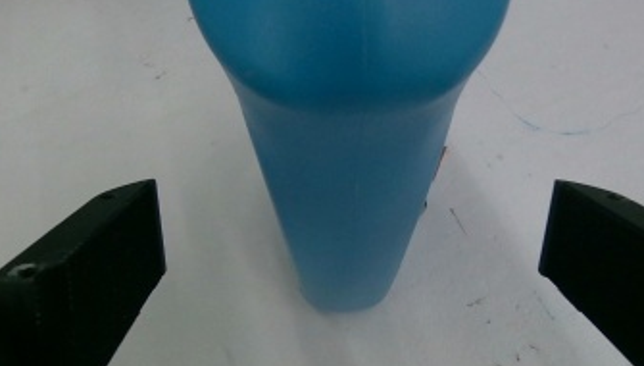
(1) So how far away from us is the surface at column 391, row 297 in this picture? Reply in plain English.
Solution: The range from the camera to the surface at column 391, row 297 is 193 mm.
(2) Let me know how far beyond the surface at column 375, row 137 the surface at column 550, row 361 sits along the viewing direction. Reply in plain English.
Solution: Seen from the camera, the surface at column 550, row 361 lies further off than the surface at column 375, row 137 by about 114 mm.
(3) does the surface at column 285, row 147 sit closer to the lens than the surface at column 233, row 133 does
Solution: yes
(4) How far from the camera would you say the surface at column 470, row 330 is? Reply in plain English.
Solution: Seen from the camera, the surface at column 470, row 330 lies at a depth of 186 mm.
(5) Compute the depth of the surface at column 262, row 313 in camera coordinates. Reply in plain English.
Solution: The estimated depth of the surface at column 262, row 313 from the camera is 192 mm.
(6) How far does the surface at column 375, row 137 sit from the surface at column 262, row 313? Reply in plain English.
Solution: Straight-line distance, the surface at column 262, row 313 to the surface at column 375, row 137: 147 mm.
